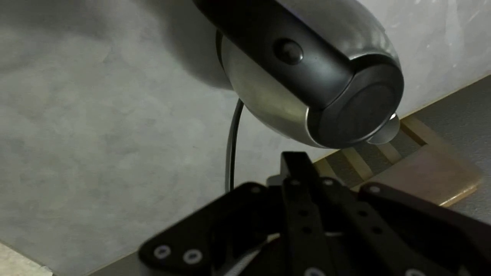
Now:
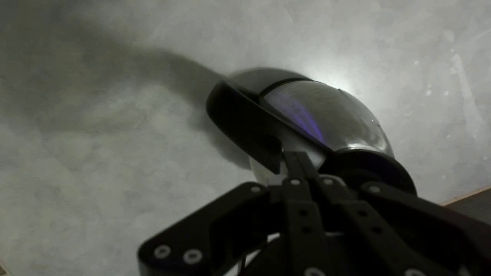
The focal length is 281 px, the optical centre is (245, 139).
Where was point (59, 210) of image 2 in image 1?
[28, 163]
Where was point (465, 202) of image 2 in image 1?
[431, 107]
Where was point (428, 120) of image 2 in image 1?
[412, 31]
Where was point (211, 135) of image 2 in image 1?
[194, 64]
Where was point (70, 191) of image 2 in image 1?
[37, 141]
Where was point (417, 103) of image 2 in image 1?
[406, 13]
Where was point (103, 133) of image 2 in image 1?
[62, 71]
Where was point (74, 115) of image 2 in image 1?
[19, 51]
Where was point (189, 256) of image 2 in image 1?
on the gripper
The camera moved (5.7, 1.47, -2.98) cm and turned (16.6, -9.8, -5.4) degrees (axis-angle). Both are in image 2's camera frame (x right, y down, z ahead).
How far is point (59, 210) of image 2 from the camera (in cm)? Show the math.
Same point in image 1: (28, 163)
Lens distortion: small
Corrected for the turn = (28, 163) rotated by (-16.6, 9.8, 5.4) degrees = (82, 224)
Disparity in x = 82 − 59 = 23 px
Pixels from centre = 82 − 245 = -163 px
Depth = (focal length × move right − pixels from centre × move ahead) ÷ disparity = (281 × 5.7 − (-163) × (-2.98)) ÷ 23 = (1601.7 − 485.74) ÷ 23 = 1115.96 ÷ 23 = 48.5 cm
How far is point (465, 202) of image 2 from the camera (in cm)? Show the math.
Same point in image 1: (431, 107)
Lens distortion: small
Corrected for the turn = (431, 107) rotated by (-16.6, 9.8, 5.4) degrees = (513, 214)
Disparity in x = 513 − 465 = 48 px
Pixels from centre = 513 − 245 = 268 px
Depth = (focal length × move right − pixels from centre × move ahead) ÷ disparity = (281 × 5.7 − 268 × (-2.98)) ÷ 48 = (1601.7 − (-798.64)) ÷ 48 = 2400.34 ÷ 48 = 50.0 cm
